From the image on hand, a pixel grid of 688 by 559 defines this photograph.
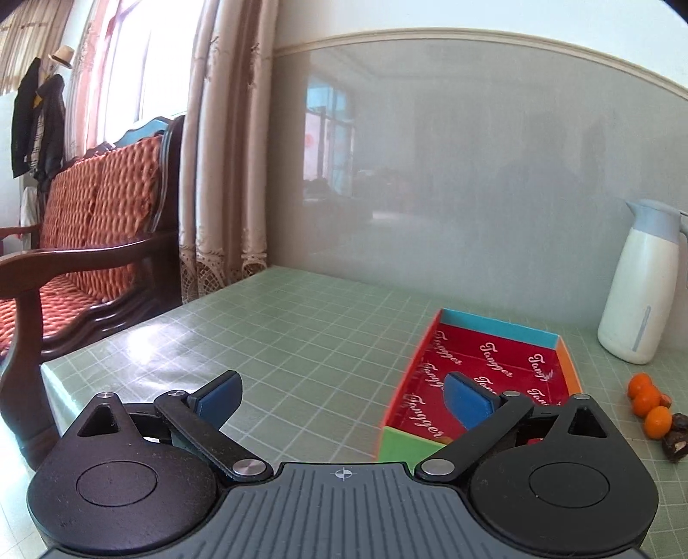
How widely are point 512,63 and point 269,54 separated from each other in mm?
502

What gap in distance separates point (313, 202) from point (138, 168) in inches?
21.00

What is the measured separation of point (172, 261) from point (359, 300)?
483 mm

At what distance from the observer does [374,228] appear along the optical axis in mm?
629

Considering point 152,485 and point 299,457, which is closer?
point 152,485

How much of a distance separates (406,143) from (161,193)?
0.598m

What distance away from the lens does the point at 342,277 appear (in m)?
0.689

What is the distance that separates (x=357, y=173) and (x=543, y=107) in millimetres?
392

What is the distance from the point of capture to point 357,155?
1.970 feet

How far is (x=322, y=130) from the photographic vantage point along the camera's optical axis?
61.7 centimetres

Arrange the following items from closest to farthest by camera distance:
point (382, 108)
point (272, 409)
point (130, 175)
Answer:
point (272, 409) < point (382, 108) < point (130, 175)

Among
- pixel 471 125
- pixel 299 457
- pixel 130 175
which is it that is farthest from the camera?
pixel 130 175

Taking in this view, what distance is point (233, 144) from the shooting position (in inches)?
24.20

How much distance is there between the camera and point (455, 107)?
0.491 m

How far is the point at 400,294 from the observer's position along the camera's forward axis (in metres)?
0.581

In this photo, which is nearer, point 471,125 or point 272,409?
point 272,409

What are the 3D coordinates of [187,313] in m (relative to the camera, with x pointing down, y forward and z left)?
(0.023, 0.436, 0.230)

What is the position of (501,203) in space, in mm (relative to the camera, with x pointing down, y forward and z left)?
(-168, 508, -283)

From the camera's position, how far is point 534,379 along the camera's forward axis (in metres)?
0.334

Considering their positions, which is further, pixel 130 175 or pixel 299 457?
pixel 130 175

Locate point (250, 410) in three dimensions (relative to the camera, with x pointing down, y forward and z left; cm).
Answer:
(10.2, 27.1, 8.4)

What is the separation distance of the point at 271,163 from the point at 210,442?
0.723 metres

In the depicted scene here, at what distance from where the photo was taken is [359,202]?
24.69 inches
